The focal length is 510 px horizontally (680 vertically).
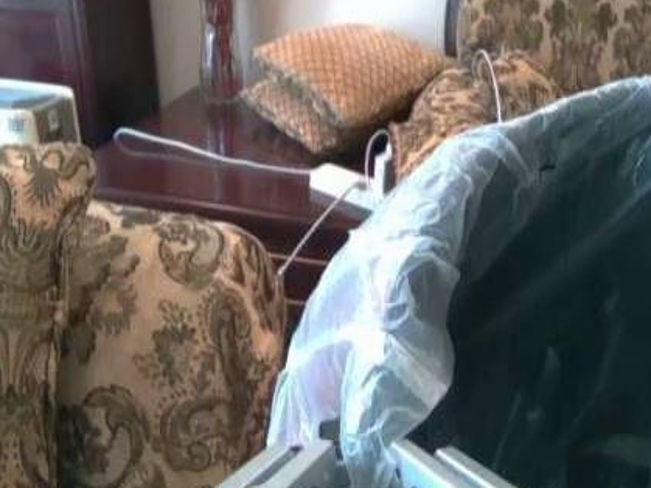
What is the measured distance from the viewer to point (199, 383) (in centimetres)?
54.2

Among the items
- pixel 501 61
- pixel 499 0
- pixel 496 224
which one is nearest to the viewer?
pixel 496 224

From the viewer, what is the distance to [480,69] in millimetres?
1102

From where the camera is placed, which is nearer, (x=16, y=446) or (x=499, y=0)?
(x=16, y=446)

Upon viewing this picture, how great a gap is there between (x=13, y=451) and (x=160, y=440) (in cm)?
13.7

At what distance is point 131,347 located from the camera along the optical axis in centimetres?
54.4

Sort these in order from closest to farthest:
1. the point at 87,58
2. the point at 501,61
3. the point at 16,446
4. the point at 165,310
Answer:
the point at 16,446 → the point at 165,310 → the point at 501,61 → the point at 87,58

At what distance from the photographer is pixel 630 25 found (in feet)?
4.34

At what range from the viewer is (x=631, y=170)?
0.24 meters

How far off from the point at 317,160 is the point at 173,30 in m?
0.89

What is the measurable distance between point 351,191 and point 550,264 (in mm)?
919

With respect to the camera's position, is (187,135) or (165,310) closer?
(165,310)

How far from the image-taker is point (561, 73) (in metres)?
1.36

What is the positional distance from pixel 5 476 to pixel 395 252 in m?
0.46

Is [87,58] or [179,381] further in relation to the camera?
[87,58]

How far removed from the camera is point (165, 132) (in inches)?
59.24

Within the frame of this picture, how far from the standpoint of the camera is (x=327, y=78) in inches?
53.34

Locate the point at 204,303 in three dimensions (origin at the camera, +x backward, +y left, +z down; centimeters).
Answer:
(-56.2, 13.5, 5.0)

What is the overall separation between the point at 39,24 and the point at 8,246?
4.484ft

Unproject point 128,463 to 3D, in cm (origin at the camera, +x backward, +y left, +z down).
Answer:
(-54.4, 21.5, 17.9)

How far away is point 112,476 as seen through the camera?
0.55 meters

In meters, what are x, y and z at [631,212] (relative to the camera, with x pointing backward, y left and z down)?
(-0.242, -0.148, -0.012)

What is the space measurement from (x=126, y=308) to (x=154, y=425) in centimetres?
10.0
